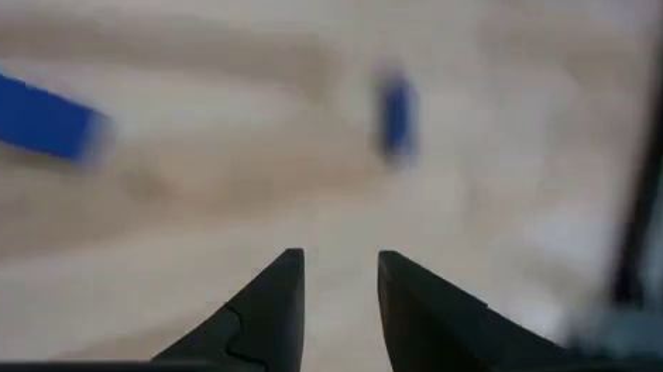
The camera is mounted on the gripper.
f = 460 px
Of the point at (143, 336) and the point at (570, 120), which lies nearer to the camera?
point at (143, 336)
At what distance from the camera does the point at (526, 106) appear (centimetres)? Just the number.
39.5
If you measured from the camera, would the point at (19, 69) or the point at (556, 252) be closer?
point at (19, 69)
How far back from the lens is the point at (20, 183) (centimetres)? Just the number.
14.9
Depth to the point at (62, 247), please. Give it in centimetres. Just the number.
16.3
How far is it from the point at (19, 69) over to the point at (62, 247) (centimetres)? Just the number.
6.5
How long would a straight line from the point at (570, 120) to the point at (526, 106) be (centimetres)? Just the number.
10.1
